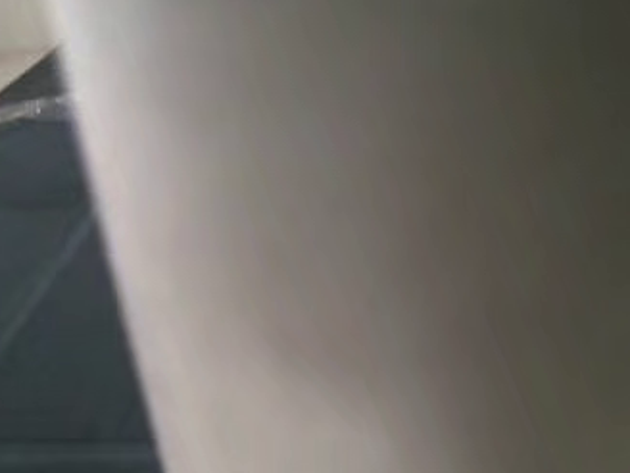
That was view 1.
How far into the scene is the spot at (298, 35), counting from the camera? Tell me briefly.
0.049 m or so.
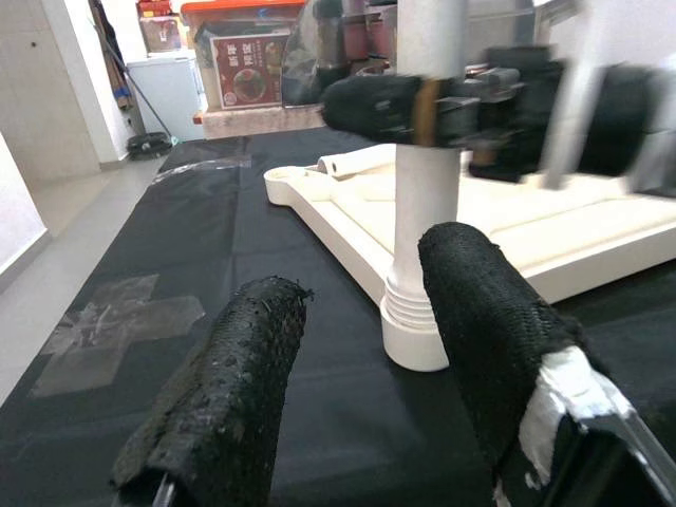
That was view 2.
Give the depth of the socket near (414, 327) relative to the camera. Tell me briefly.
Maybe 0.242 m.
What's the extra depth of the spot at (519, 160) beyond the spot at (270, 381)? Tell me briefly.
About 0.096 m further away.
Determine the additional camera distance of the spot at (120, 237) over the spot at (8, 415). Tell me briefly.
It's 0.223 m farther away.
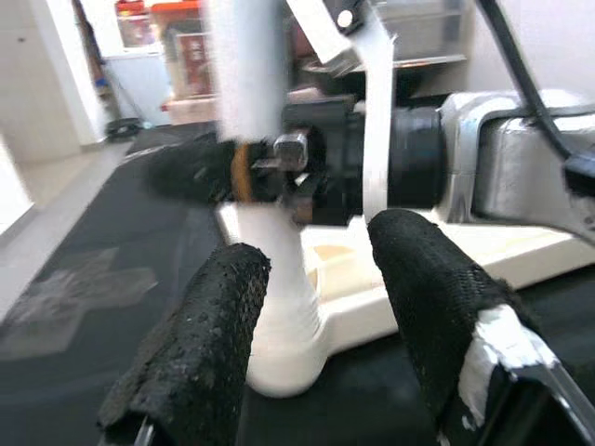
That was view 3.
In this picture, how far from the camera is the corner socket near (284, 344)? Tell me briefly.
0.213 m.
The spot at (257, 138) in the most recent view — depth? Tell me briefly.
The depth is 0.168 m.
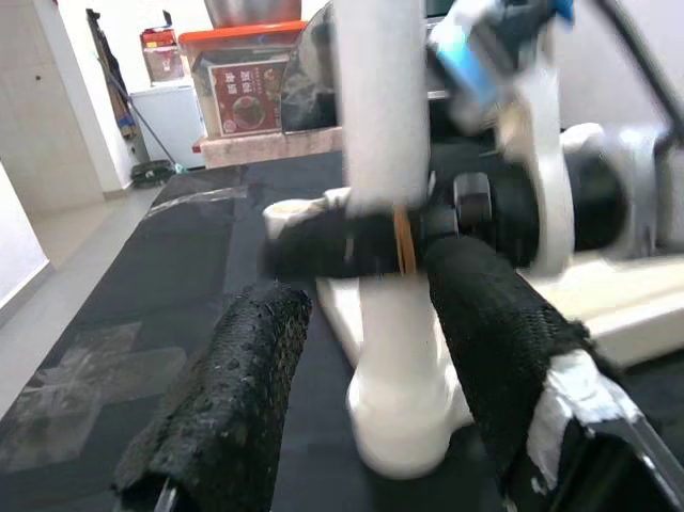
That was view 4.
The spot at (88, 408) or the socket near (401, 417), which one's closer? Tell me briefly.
The socket near (401, 417) is nearer.
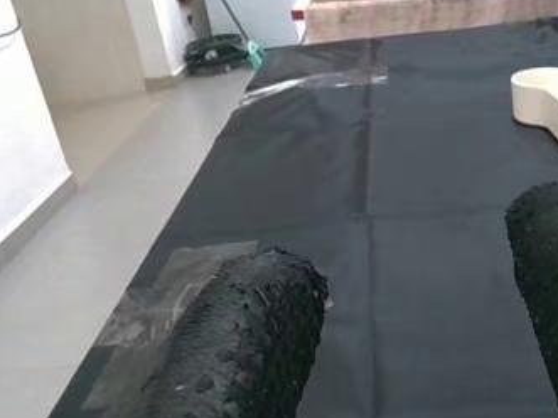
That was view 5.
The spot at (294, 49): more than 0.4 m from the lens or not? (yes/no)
Yes
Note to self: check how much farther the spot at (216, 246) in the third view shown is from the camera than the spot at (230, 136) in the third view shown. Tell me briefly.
Roughly 0.207 m farther from the camera.
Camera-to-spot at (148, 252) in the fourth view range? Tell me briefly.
The depth is 0.510 m.
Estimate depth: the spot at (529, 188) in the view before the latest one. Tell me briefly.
The depth is 0.158 m.
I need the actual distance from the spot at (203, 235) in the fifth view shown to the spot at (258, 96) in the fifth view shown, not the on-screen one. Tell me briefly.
approx 0.290 m
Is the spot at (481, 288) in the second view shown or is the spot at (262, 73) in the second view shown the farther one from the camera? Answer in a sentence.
It would be the spot at (262, 73) in the second view shown.
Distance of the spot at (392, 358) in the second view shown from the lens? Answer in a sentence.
The camera is 0.268 m from the spot at (392, 358) in the second view shown.
